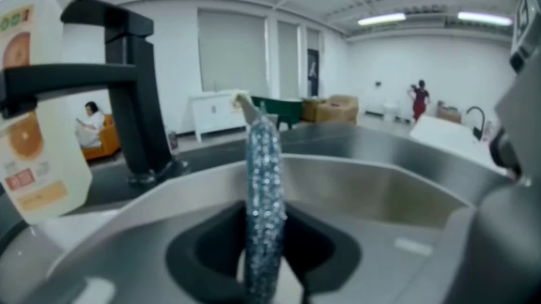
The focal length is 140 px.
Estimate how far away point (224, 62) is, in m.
2.671
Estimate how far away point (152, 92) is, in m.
0.132
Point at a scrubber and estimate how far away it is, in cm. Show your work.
Location: (263, 200)
Edge pixels: (246, 207), (284, 205)
Span in pixels = sqrt((284 - 246)^2 + (207 - 205)^2) = 38 px
True span: about 2.2 cm
Depth = focal length * true span / span in pixels = 140 * 2.2 / 38 = 8.1 cm
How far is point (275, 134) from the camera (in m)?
0.092
